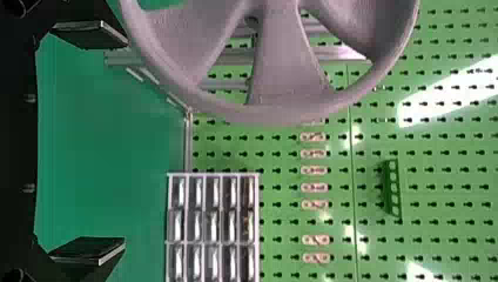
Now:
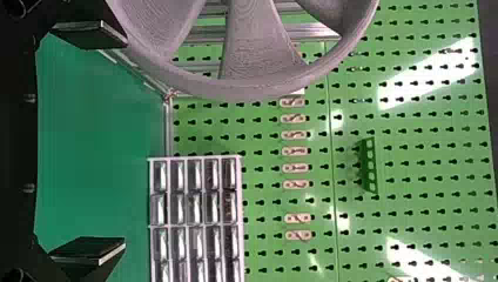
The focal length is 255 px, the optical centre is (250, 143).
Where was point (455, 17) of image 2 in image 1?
[484, 36]
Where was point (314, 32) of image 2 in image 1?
[339, 55]
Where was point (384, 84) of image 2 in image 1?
[408, 103]
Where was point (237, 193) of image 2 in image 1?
[255, 212]
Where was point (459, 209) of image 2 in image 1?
[493, 239]
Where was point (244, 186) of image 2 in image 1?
[262, 204]
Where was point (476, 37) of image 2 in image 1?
out of view
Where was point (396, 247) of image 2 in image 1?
[421, 276]
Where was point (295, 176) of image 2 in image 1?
[314, 196]
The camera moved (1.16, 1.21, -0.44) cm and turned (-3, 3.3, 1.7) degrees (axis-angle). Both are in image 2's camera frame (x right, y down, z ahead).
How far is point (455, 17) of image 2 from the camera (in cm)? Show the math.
Same point in image 1: (484, 36)
Lens distortion: small
With the camera's turn undone = (484, 36) rotated by (3, -3.3, -1.7) degrees = (460, 19)
Disparity in x = 460 − 455 = 5 px, too small to triangulate
Estimated depth ≈ 80.5 cm
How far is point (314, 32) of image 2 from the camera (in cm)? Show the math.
Same point in image 1: (339, 55)
Lens distortion: small
With the camera's turn undone = (339, 55) rotated by (3, -3.3, -1.7) degrees = (322, 39)
Disparity in x = 322 − 314 = 8 px, too small to triangulate
Estimated depth ≈ 36.9 cm
